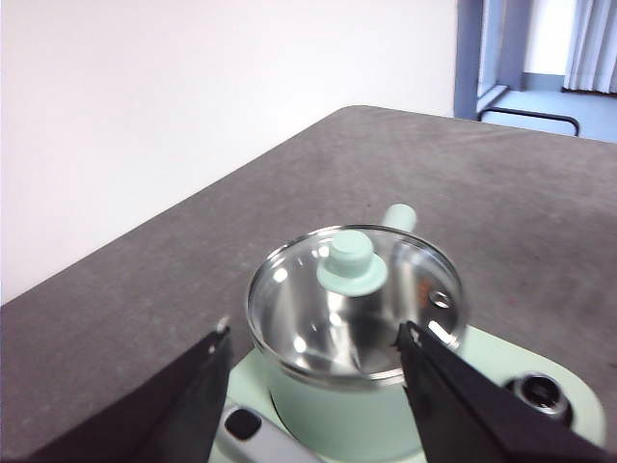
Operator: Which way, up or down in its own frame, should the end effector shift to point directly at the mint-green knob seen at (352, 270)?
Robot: Down
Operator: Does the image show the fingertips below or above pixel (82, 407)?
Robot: Above
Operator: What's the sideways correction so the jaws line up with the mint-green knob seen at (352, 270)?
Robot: Right: 24 mm
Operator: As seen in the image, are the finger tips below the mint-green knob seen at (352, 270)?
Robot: Yes
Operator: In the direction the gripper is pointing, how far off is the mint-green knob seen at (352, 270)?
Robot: 165 mm
